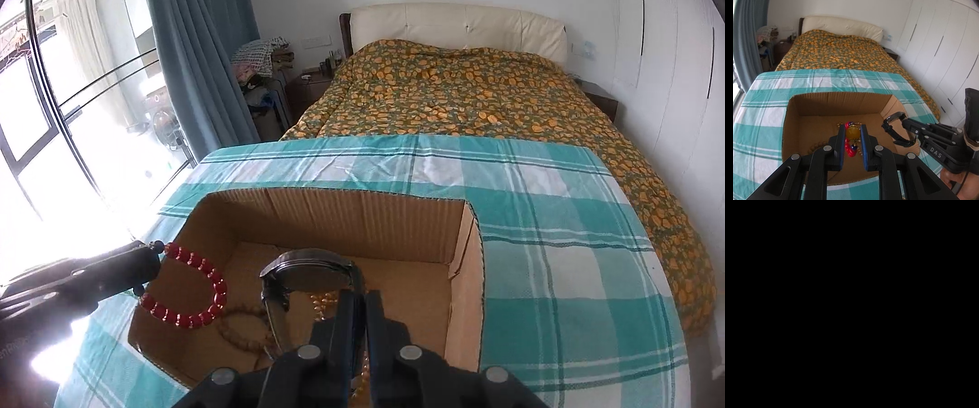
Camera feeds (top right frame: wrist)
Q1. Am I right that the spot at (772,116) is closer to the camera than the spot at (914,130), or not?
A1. no

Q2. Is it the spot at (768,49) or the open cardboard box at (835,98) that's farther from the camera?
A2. the spot at (768,49)

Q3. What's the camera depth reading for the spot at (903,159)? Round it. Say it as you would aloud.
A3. six centimetres

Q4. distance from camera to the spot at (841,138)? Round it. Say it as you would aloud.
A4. eight centimetres

